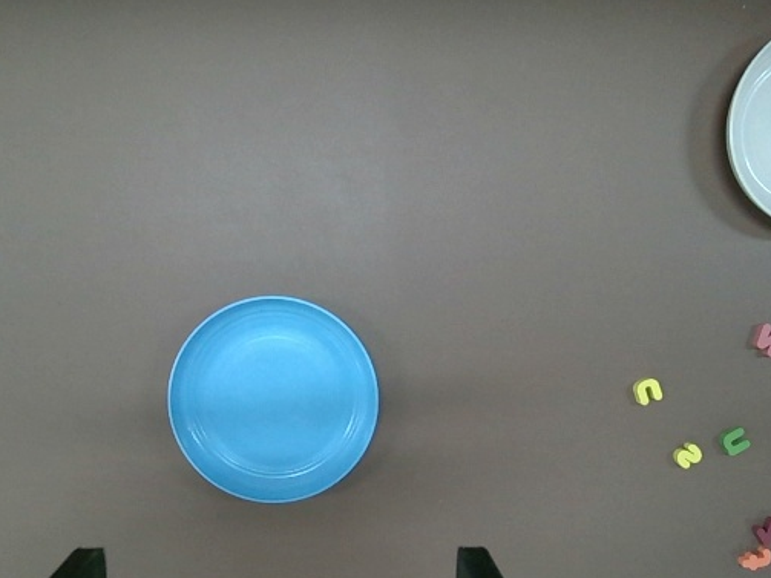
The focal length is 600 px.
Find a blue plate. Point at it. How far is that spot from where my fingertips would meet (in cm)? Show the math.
Where the fingertips would meet: pixel (283, 559), depth ≈ 16.4 cm
Blue plate: pixel (273, 380), depth ≈ 57.7 cm
Ahead = object depth - fingertip depth = 57.7 - 16.4 = 41.3 cm
Right of the fingertips ≈ -3.5 cm
Down from the fingertips ≈ -1.8 cm
Total distance = √(ahead² + right² + down²) = √(41.3² + (-3.5)² + (-1.8)²) = 41.5 cm
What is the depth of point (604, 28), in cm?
55.4
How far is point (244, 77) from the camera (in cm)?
55.3
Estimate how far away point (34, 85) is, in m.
0.550
